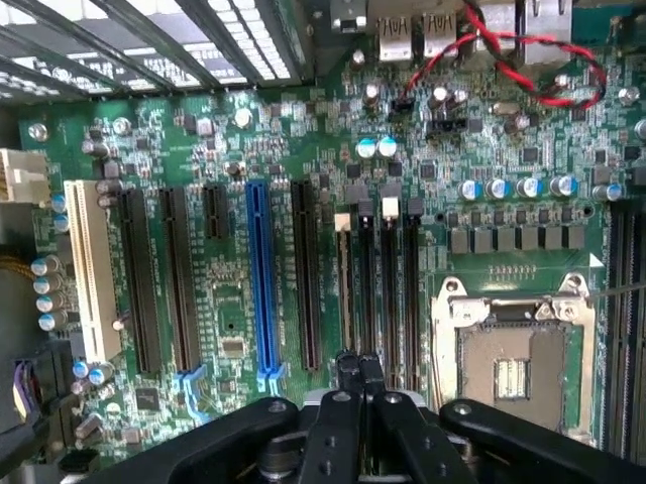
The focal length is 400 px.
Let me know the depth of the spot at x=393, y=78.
It's about 17.6 cm away.

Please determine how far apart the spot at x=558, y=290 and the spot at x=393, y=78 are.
About 12.4 cm, straight-line.

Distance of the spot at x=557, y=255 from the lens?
I'd estimate 18.2 cm.

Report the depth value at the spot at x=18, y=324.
It's about 18.9 cm away.

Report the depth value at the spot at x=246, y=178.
I'd say 18.6 cm.

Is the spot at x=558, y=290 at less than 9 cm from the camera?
no

